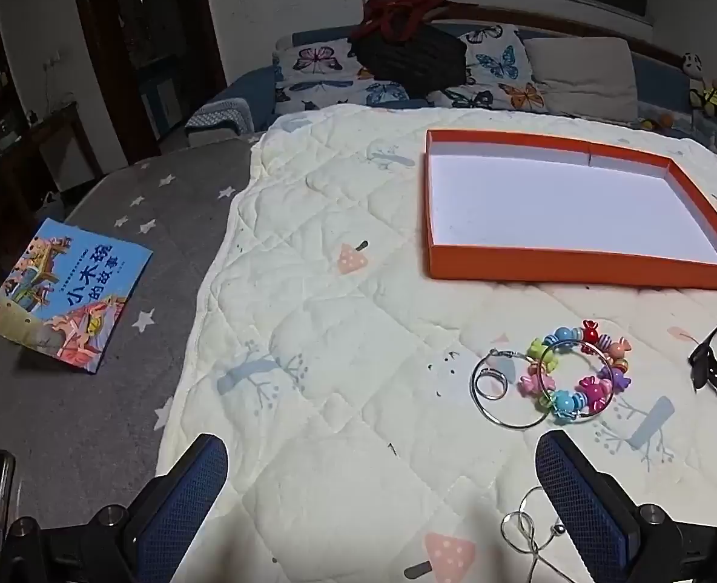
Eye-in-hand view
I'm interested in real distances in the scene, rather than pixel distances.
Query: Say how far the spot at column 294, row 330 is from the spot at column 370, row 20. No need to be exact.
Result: approximately 178cm
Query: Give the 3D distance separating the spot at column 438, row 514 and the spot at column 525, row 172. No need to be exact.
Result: approximately 32cm
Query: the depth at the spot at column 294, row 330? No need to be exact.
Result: approximately 23cm
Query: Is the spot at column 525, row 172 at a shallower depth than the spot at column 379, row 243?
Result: no
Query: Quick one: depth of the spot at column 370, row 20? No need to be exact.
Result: approximately 142cm
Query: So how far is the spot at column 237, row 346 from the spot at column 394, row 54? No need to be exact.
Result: approximately 160cm
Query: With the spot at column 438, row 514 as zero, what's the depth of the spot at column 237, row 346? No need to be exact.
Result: approximately 8cm
